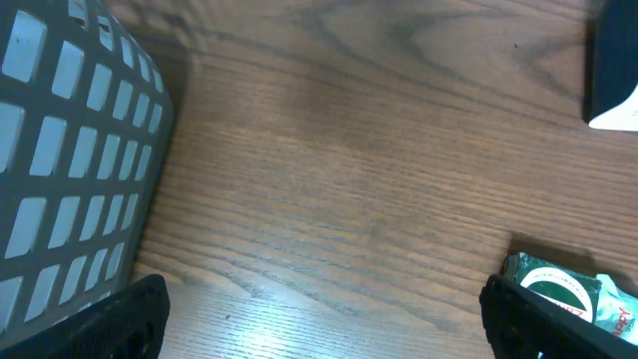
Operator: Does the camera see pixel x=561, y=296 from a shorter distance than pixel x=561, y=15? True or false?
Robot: true
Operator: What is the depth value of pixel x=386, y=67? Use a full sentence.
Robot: Seen from the camera, pixel x=386, y=67 lies at a depth of 289 mm.
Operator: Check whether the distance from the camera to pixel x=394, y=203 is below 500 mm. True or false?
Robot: true
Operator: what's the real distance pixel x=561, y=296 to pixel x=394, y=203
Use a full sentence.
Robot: Pixel x=561, y=296 and pixel x=394, y=203 are 143 mm apart.
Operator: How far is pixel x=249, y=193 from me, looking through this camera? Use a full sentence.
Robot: Pixel x=249, y=193 appears at a camera distance of 284 mm.
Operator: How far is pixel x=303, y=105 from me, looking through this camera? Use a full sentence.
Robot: In this image, the depth of pixel x=303, y=105 is roughly 288 mm.
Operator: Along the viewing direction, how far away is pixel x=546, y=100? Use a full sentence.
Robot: Pixel x=546, y=100 appears at a camera distance of 284 mm.
